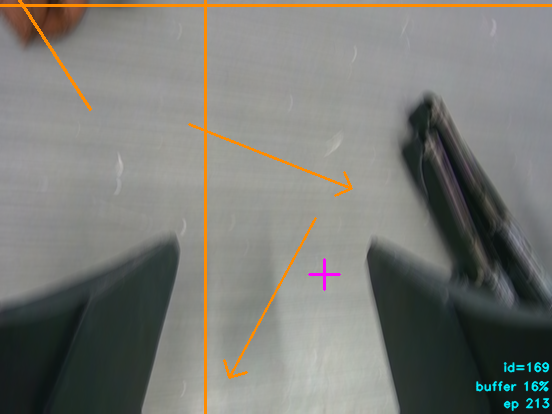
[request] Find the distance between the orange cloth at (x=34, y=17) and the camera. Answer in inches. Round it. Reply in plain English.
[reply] The depth of the orange cloth at (x=34, y=17) is 10 inches.
